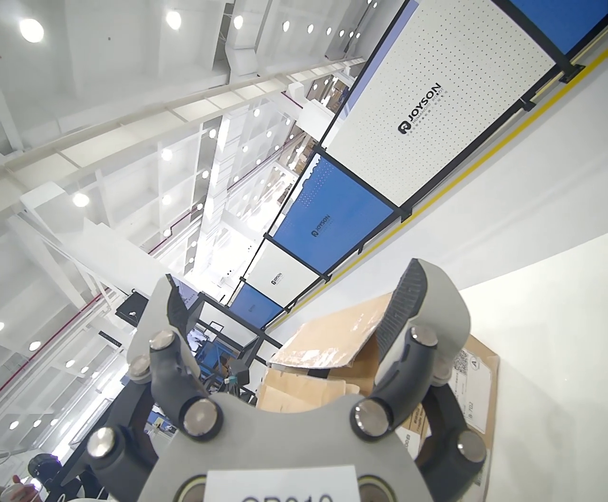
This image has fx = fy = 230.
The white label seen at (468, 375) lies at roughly 23.8 centimeters from the camera.
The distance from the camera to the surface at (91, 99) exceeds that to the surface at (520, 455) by 374.2 centimeters.
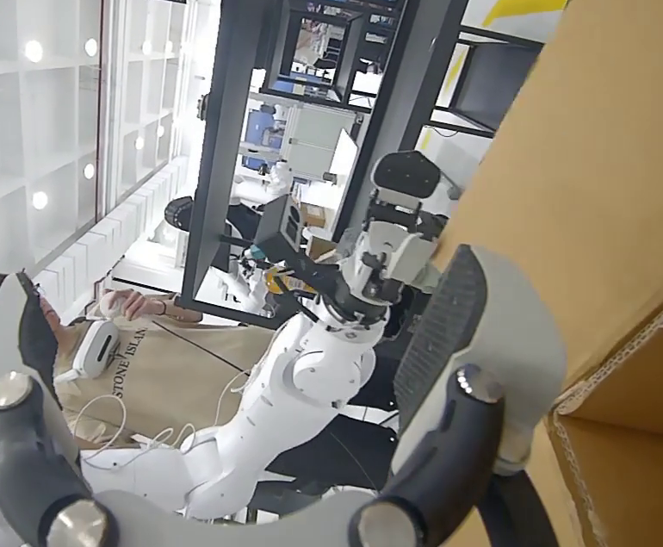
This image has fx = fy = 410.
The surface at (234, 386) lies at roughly 99.7 centimeters from the camera.
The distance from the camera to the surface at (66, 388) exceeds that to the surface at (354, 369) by 51.1 centimeters.
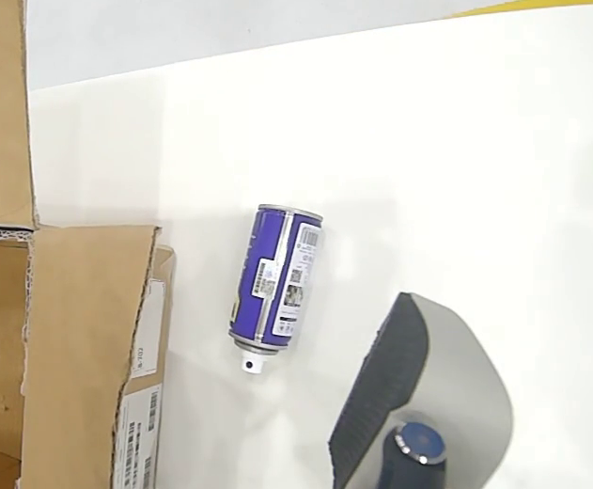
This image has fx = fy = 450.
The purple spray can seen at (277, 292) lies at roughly 30.3 centimeters from the camera.
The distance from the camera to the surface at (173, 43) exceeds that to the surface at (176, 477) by 71.5 centimeters.
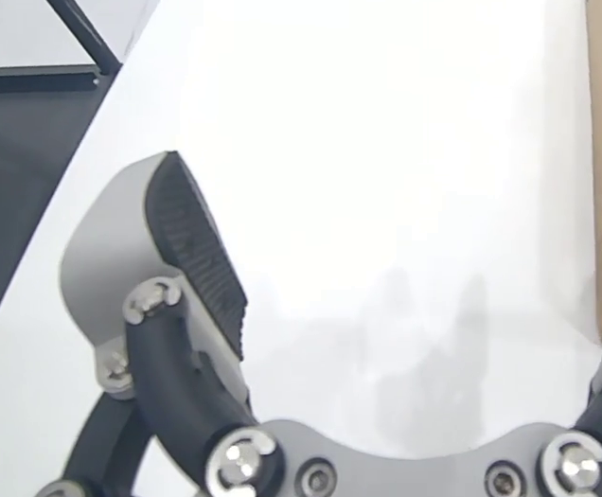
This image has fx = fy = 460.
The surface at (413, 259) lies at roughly 25.7 centimeters from the camera.
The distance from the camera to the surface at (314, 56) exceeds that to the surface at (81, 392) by 5.9 centimeters.
